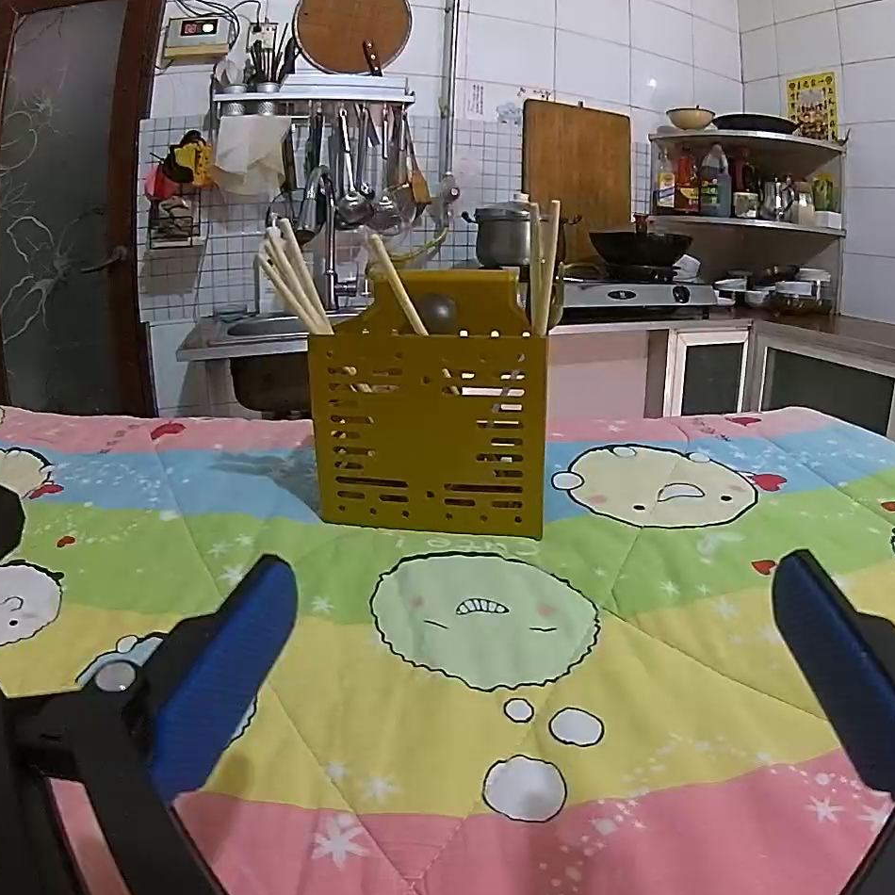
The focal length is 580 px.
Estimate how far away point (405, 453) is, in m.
0.37
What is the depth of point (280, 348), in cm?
108.7
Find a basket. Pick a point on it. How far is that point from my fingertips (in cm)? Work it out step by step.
Where the fingertips would meet: pixel (537, 544), depth ≈ 12.9 cm
Basket: pixel (427, 427), depth ≈ 36.2 cm
Forward = object depth − fingertip depth = 36.2 − 12.9 = 23.3 cm
Right of the fingertips ≈ -6.7 cm
Down from the fingertips ≈ -1.0 cm
Straight-line distance = √(forward² + right² + down²) = √(23.3² + (-6.7)² + (-1.0)²) = 24.3 cm
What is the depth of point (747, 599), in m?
0.28
